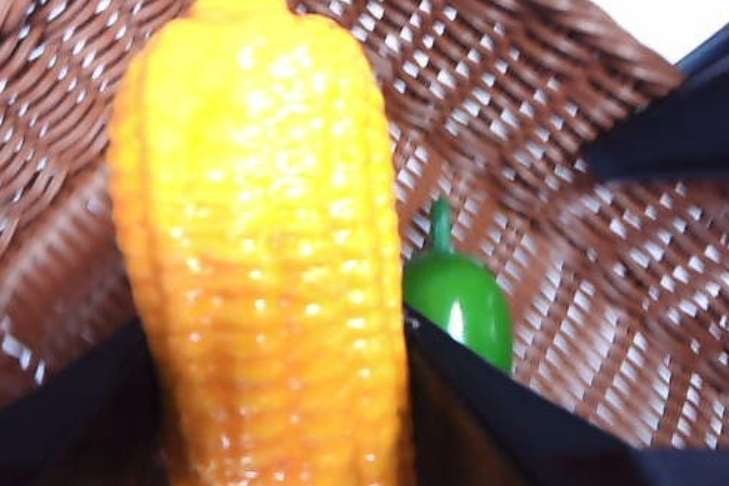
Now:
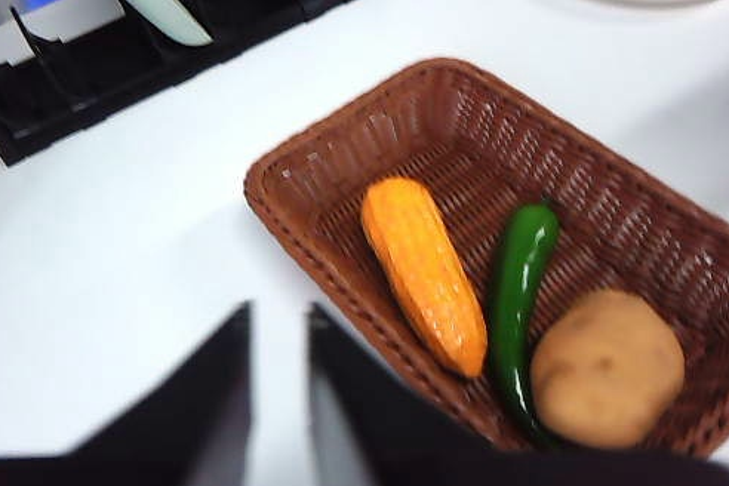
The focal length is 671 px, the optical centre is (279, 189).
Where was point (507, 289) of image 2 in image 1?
hidden
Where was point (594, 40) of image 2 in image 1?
hidden
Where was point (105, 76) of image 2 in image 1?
out of view
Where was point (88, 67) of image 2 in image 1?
out of view
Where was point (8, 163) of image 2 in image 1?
out of view
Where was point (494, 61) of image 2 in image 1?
hidden
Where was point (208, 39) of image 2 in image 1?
out of view
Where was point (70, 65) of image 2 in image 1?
out of view
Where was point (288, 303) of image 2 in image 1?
out of view
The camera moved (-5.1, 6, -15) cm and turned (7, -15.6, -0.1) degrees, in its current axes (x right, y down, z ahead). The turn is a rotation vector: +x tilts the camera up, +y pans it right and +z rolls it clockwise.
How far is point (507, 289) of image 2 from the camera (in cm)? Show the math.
In image 1: hidden, so can't triangulate
Estimated depth ≈ 38.8 cm
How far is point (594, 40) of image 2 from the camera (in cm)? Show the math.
In image 1: hidden, so can't triangulate
Estimated depth ≈ 57.8 cm
